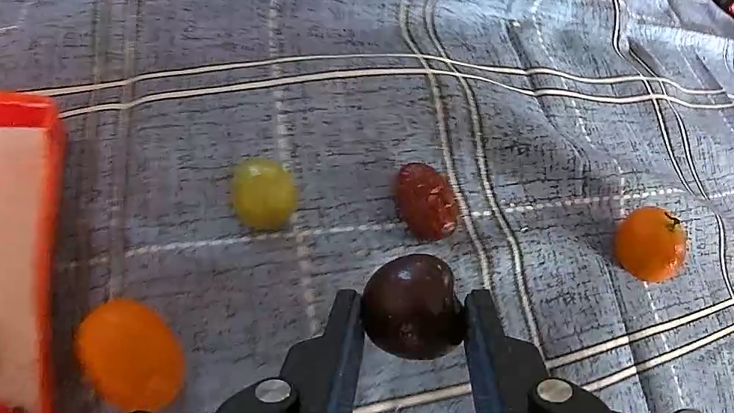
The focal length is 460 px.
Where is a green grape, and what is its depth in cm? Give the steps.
Location: (262, 185)
Edge pixels: (264, 158), (264, 229)
Span in pixels = 229 - 158 = 71 px
Physical span: about 2.5 cm
Distance = focal length * physical span / span in pixels = 460 * 2.5 / 71 = 16.2 cm
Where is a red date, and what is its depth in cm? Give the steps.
Location: (424, 195)
Edge pixels: (413, 162), (437, 239)
Span in pixels = sqrt((437 - 413)^2 + (239 - 162)^2) = 81 px
Physical span: about 3.2 cm
Distance = focal length * physical span / span in pixels = 460 * 3.2 / 81 = 18.2 cm
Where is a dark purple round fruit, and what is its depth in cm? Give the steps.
Location: (412, 313)
Edge pixels: (397, 258), (424, 359)
Span in pixels = sqrt((424 - 397)^2 + (359 - 258)^2) = 105 px
Physical span: about 2.7 cm
Distance = focal length * physical span / span in pixels = 460 * 2.7 / 105 = 11.8 cm
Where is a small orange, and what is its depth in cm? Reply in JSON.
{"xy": [129, 354], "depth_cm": 10.8}
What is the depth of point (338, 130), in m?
0.19
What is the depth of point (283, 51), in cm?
20.8
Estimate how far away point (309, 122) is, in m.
0.19
